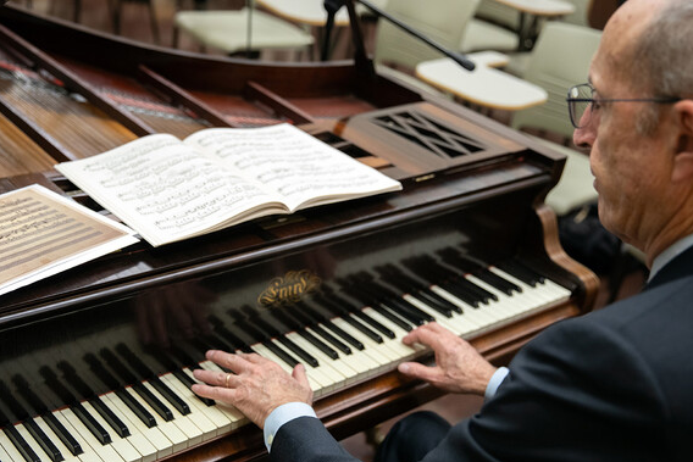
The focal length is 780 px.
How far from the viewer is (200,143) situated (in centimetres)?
213

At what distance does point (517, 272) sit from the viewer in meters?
2.54

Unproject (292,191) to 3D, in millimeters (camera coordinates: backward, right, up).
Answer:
(-1919, -133, 96)

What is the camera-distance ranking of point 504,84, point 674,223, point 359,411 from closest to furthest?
point 674,223 < point 359,411 < point 504,84

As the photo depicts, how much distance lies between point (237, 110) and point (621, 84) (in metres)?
1.74

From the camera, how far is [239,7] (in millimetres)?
7812

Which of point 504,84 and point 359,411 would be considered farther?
point 504,84

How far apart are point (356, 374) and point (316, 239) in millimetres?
357

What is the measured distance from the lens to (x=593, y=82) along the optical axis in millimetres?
1323

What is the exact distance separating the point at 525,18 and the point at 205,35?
122 inches

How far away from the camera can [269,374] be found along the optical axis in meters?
1.77

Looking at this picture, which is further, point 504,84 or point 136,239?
point 504,84

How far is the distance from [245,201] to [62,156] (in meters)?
0.57

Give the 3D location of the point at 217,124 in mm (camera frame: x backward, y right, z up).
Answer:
(-2394, -393, 324)

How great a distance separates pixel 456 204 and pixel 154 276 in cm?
95

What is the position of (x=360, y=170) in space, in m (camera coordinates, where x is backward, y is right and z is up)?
(-2.11, 0.04, 0.16)

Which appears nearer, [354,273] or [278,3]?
[354,273]

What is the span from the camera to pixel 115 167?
1.94m

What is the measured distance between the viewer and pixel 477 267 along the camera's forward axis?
8.21ft

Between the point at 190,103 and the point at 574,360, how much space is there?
1712mm

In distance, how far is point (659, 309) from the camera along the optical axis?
1106mm

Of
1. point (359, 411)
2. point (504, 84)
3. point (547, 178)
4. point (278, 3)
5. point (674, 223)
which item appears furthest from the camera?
point (278, 3)

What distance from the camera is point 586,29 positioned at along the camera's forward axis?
453 cm
